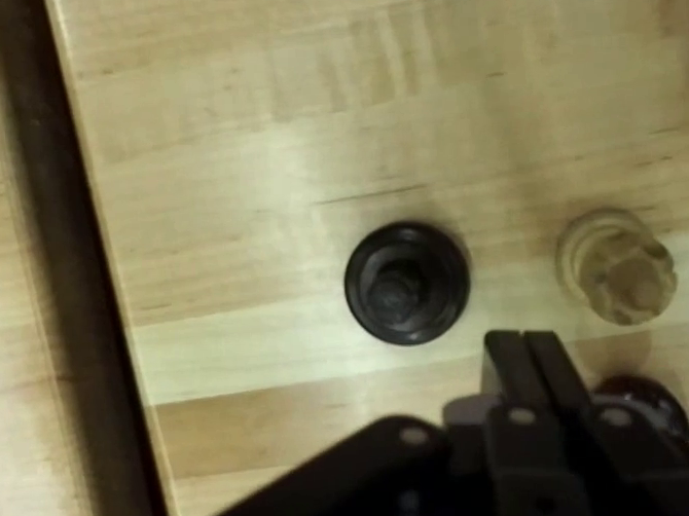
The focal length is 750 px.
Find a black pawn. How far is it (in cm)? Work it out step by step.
Pixel: (409, 277)
Opposite edges: (345, 283), (469, 283)
Span in the image = 469 - 345 = 124 px
True span ≈ 3.5 cm
Distance = focal length * true span / span in the image = 750 * 3.5 / 124 = 21.2 cm
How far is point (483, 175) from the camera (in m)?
0.217
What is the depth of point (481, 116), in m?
0.214
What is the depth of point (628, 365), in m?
0.218
